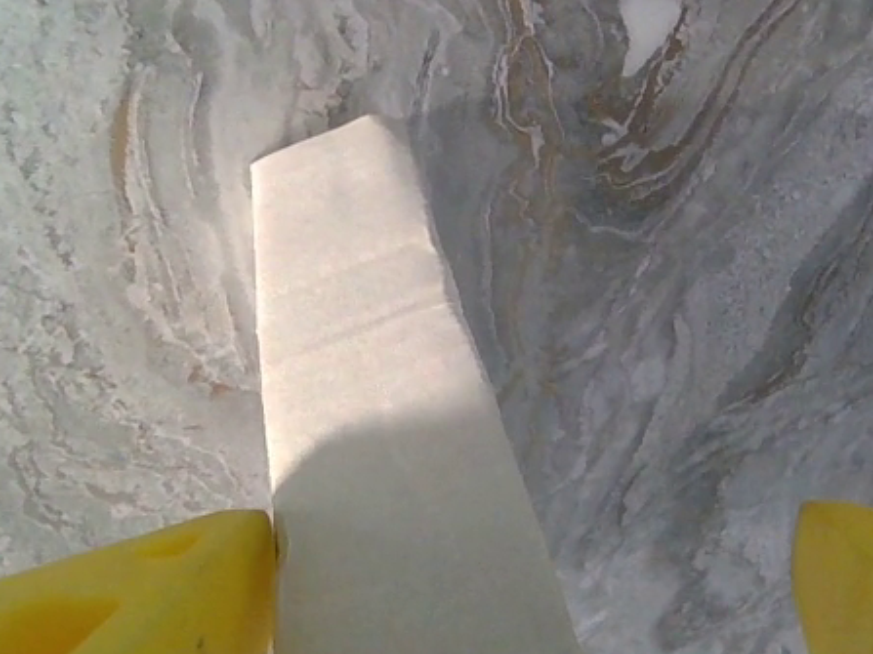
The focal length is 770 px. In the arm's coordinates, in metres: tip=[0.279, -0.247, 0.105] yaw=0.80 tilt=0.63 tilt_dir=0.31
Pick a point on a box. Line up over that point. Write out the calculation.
Box: at (374, 434)
Spot straight below the gripper: (279, 183)
Gap right in the image ≈ -0.010 m (as if seen from straight overhead; perspective puts the point's pixel right of the landing spot)
Gap up in the image ≈ 0.007 m (as if seen from straight overhead; perspective puts the point's pixel below the landing spot)
Image right, in the arm's axes = (cos(yaw), sin(yaw)) = (cos(0.80), sin(0.80)) = (0.697, 0.717)
Image up, in the arm's axes = (-sin(yaw), cos(yaw)) = (-0.717, 0.697)
Move = gap right × image right + gap up × image up = -0.010 × (0.697, 0.717) + 0.007 × (-0.717, 0.697) = (-0.012, -0.002) m
Target = tip + move = (0.279, -0.247) + (-0.012, -0.002) = (0.267, -0.249) m
Length of the move = √((-0.012)² + (-0.002)²) = 0.012 m
Lined up before the move (within 0.02 m)? 0.012 < 0.02, so yes
